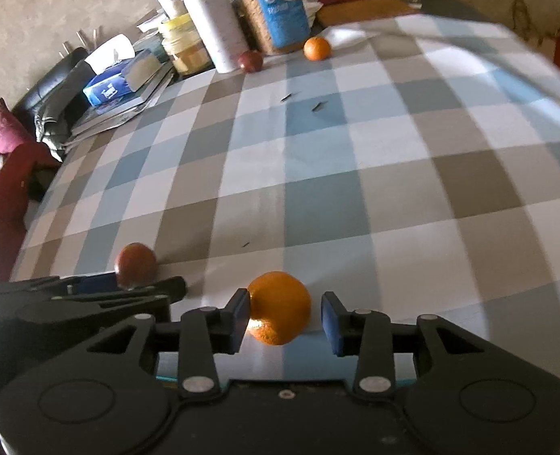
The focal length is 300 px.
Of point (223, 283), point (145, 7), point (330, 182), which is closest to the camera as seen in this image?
point (223, 283)

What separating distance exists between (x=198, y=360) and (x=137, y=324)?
2.7cm

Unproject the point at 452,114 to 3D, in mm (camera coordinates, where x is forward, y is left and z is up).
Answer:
(240, -165, 108)

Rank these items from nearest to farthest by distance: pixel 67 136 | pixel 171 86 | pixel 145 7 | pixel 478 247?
pixel 478 247 → pixel 171 86 → pixel 67 136 → pixel 145 7

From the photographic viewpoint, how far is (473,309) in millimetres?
150

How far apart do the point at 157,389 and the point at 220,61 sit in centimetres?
47.4

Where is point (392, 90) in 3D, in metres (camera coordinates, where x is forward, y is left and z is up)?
(0.285, -0.121, 0.148)

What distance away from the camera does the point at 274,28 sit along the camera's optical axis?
36.9cm

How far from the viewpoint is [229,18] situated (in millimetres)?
366

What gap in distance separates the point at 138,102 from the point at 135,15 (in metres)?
1.26

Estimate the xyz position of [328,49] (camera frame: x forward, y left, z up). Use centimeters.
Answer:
(35.2, -6.4, 24.0)

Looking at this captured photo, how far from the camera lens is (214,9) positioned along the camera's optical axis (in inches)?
13.58

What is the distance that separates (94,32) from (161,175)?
167.5 cm

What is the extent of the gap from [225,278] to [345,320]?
14.0 cm

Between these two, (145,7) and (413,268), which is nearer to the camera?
(413,268)

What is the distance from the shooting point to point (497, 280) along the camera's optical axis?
15.3 centimetres

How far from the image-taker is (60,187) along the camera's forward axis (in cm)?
42.5

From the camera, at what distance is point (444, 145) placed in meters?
0.22

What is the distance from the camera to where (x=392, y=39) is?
337 millimetres

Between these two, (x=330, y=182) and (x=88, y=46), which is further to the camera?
(x=88, y=46)

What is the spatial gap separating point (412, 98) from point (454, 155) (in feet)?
0.30

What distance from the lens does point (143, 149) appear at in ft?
1.23
